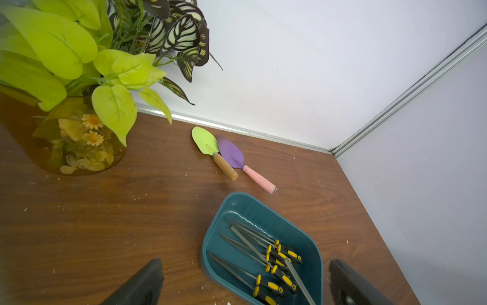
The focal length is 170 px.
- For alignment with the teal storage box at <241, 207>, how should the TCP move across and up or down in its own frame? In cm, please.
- left: 0.6 centimetres, down: 16.4 centimetres
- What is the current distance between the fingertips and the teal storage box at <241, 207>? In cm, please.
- 29.3 centimetres
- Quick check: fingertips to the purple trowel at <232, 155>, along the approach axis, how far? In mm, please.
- 395 millimetres
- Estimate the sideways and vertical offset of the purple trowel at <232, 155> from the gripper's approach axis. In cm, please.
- left: 3.2 centimetres, down: 11.2 centimetres
